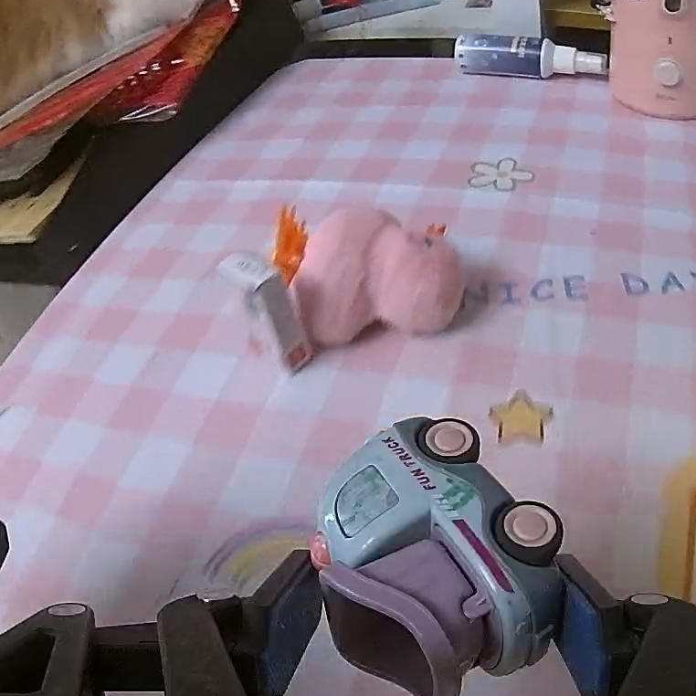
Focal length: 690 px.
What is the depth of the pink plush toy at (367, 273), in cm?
30.6
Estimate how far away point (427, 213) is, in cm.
38.5
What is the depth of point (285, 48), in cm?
56.9
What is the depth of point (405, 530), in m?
0.119
